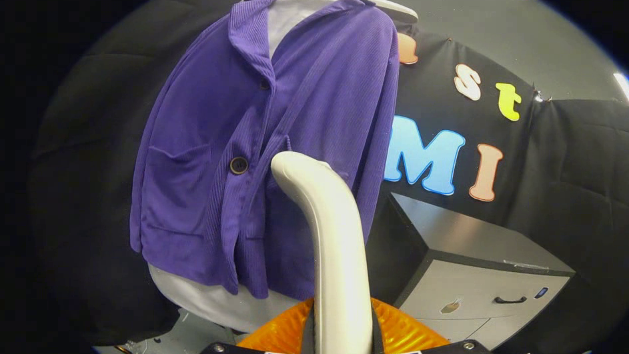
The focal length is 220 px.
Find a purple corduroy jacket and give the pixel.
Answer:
(241, 151)

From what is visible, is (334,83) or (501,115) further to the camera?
(501,115)

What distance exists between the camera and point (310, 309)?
0.10m

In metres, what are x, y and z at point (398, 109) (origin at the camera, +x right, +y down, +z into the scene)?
(0.317, -0.315, 0.781)

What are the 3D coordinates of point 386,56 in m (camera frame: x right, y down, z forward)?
(0.096, -0.211, 0.266)

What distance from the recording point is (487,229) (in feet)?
1.28

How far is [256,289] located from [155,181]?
228mm

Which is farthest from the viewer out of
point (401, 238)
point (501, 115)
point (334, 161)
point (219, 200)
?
point (501, 115)

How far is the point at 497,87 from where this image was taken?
29.95 inches

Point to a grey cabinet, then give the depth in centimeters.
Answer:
(482, 277), 21.9 centimeters

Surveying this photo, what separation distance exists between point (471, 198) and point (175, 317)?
5.449 ft

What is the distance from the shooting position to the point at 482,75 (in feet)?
2.51

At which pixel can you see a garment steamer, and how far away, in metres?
[336,271], 0.104 metres

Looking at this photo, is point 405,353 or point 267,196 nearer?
point 405,353

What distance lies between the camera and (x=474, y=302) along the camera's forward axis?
9.13 inches

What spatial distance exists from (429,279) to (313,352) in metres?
0.24

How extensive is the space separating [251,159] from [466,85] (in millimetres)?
1061

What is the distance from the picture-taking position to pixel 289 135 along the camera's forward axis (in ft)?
0.82

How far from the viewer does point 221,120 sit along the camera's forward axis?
0.26 m

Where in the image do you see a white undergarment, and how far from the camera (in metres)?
[208, 302], 0.265 metres

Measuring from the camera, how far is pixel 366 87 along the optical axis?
26.5cm
